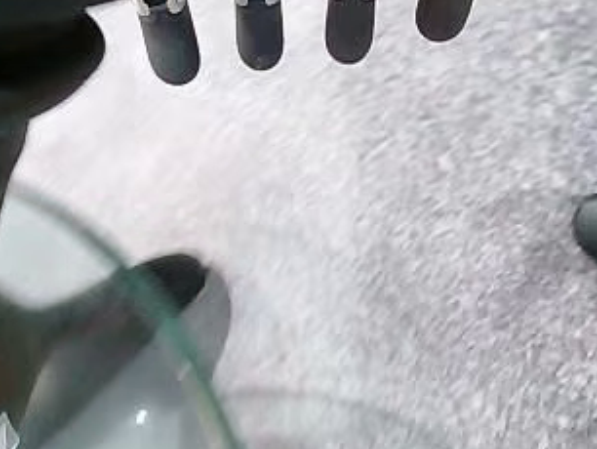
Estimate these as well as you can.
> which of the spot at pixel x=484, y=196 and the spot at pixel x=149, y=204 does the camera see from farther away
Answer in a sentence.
The spot at pixel x=149, y=204 is further away.
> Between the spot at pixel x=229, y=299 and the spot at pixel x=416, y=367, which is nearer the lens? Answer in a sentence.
The spot at pixel x=416, y=367 sits closer.
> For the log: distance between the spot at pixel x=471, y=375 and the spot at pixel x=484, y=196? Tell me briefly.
About 15.6 cm, straight-line.
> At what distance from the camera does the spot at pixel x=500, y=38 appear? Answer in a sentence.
The depth is 53.6 cm.
